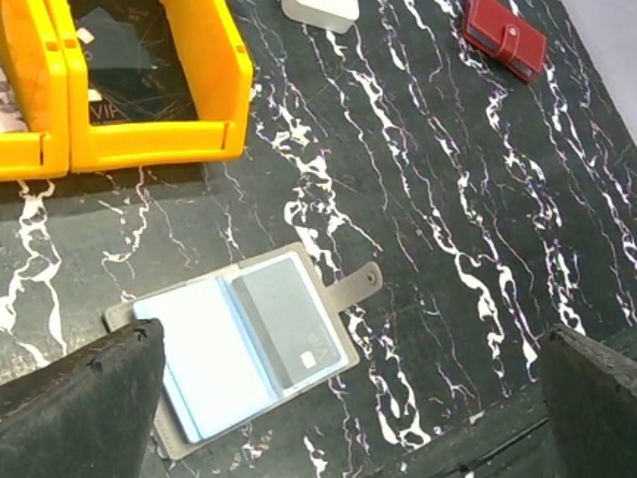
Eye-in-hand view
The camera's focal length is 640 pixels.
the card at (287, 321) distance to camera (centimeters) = 46
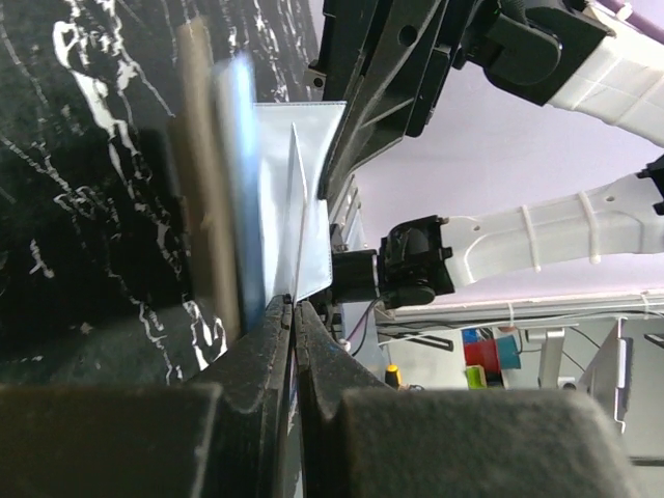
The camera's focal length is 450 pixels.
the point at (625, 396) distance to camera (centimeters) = 73
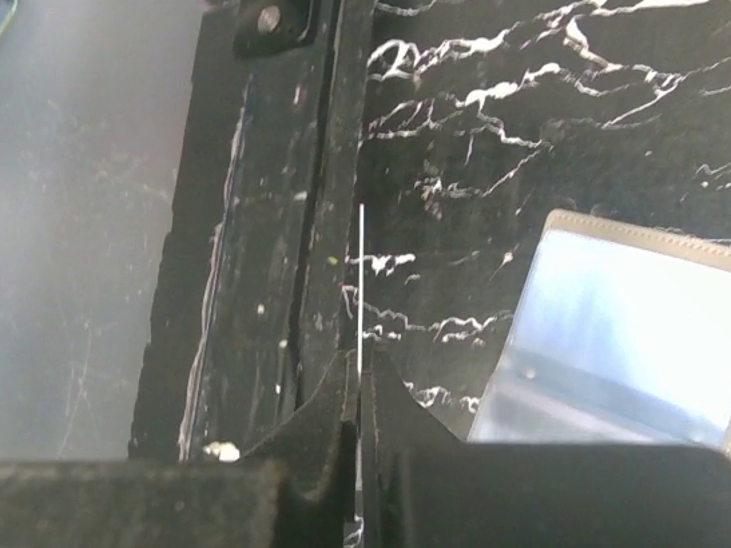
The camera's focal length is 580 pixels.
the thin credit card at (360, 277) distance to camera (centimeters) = 34
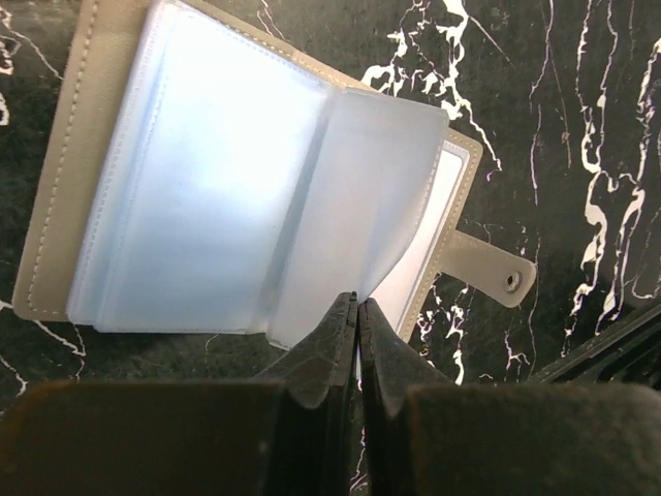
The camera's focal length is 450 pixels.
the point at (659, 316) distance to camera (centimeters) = 36
